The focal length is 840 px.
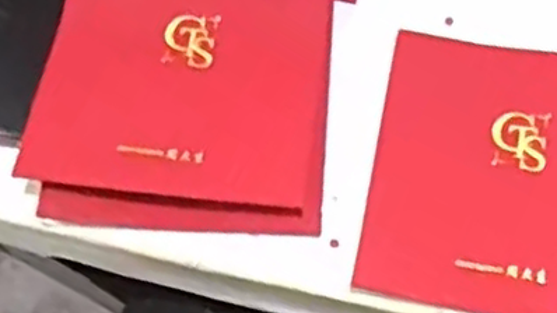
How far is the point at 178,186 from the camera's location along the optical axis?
40.8 cm

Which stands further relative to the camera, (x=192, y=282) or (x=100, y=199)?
(x=192, y=282)

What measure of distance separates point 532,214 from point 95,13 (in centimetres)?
24.1

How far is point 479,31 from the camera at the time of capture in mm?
447

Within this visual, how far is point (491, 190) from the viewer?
0.407 metres

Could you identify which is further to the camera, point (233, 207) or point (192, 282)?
point (192, 282)

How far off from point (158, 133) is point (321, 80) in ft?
0.286

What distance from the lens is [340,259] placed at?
0.412 metres

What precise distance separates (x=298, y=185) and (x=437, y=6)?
0.127 meters

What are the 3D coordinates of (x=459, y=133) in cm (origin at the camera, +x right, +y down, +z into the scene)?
(9.1, -1.2, 41.8)

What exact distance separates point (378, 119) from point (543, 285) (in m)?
0.114

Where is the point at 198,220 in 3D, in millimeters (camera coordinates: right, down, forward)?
(-39, 31, 415)

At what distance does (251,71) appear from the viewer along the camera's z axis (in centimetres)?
43.3

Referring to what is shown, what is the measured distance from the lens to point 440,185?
1.342ft

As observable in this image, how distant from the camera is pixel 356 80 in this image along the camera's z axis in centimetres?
43.4

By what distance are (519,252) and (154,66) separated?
0.203 metres

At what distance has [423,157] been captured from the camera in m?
0.415

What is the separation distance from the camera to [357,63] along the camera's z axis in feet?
1.435

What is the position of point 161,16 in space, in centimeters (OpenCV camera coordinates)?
(-6.0, -7.3, 44.0)

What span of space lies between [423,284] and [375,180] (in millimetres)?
55

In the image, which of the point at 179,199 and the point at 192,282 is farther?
the point at 192,282
